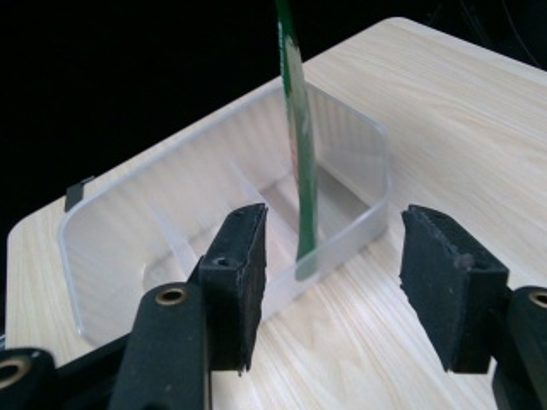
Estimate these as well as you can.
<question>Identify the one closer to the camera: the spot at (216, 284) or the spot at (462, 23).</question>
<answer>The spot at (216, 284), I think.</answer>
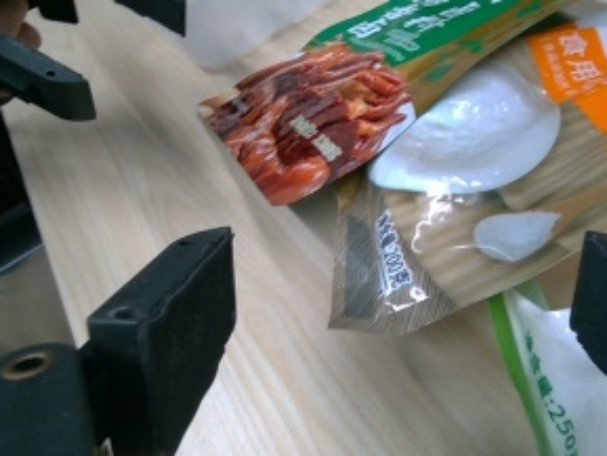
<question>Identify the one closer to the camera: the spot at (555, 339) or the orange-and-white packet at (461, 219).</question>
<answer>The spot at (555, 339), I think.</answer>
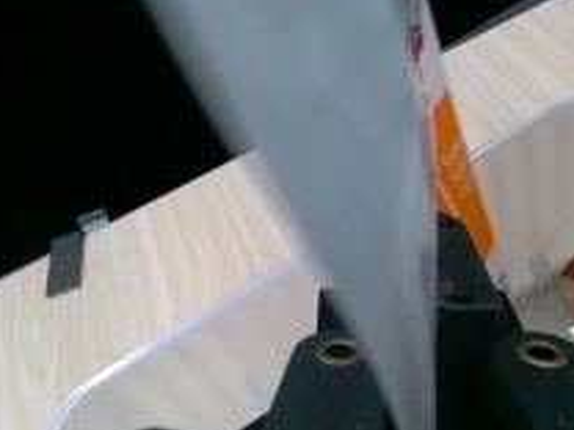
<question>Identify the one closer to the camera: the spot at (561, 403) or the spot at (296, 337).</question>
<answer>The spot at (561, 403), I think.</answer>
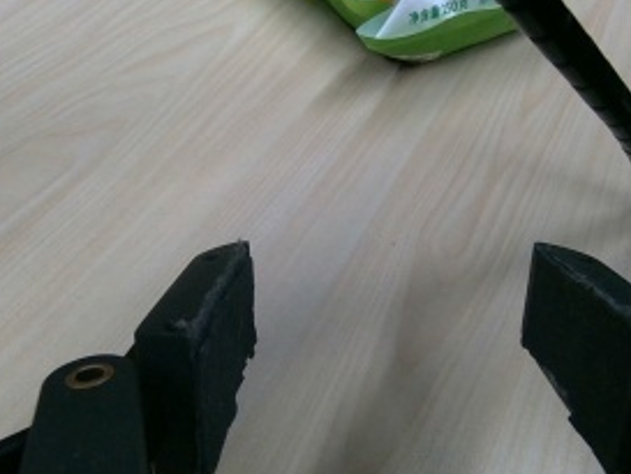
<question>Identify the one closer to the camera: the spot at (121, 77) or the spot at (128, 285).</question>
<answer>The spot at (128, 285), I think.</answer>
